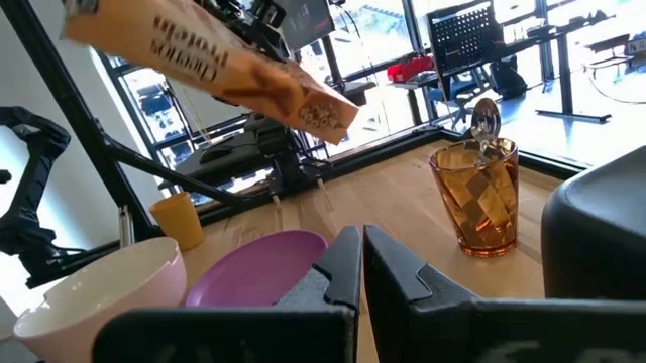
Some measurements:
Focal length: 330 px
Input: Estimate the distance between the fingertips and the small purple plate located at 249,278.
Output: 0.392 m
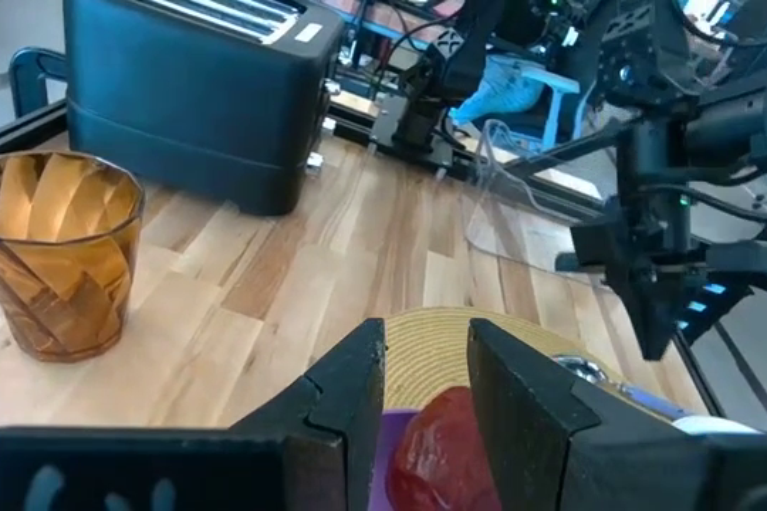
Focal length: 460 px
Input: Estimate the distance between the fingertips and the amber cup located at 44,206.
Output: 0.302 m
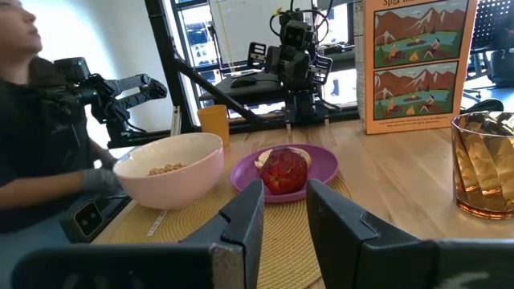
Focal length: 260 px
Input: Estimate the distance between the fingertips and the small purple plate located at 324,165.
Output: 0.369 m
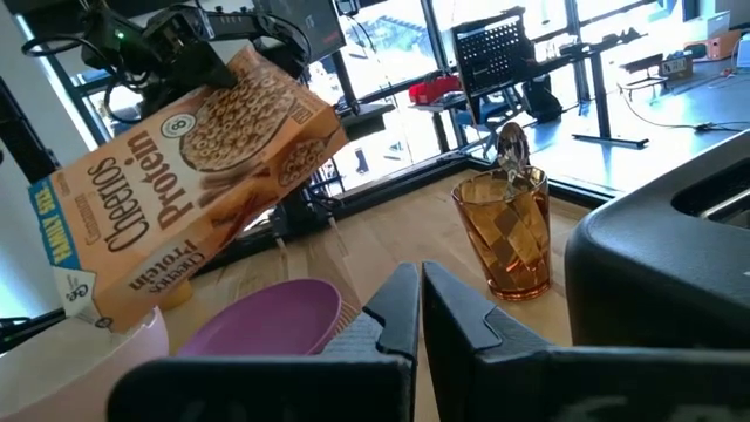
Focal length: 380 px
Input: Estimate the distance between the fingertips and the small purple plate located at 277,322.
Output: 0.394 m
